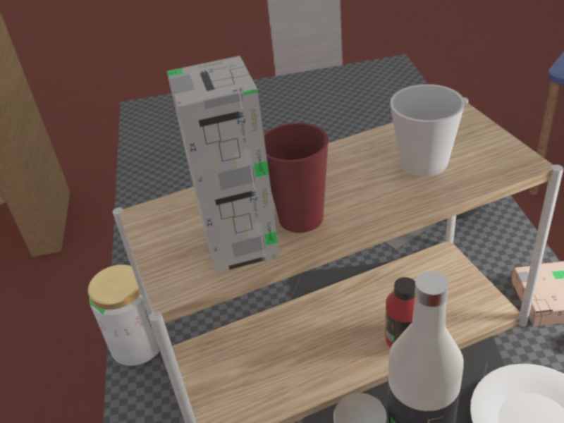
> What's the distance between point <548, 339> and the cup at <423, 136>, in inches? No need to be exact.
Around 15 inches, point to point.
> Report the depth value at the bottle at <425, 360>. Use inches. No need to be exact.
The bottle at <425, 360> sits about 25 inches away.
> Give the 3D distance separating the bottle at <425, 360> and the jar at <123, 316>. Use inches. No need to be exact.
Best guess: 17 inches.
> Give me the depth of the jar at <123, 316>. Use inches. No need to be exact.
Estimated at 34 inches.
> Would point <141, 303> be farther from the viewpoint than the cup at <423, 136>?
yes
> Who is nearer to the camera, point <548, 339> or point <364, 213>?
It's point <364, 213>.
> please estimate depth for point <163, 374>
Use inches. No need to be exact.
I'd estimate 36 inches.
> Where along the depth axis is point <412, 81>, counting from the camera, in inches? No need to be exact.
Somewhere near 58 inches.
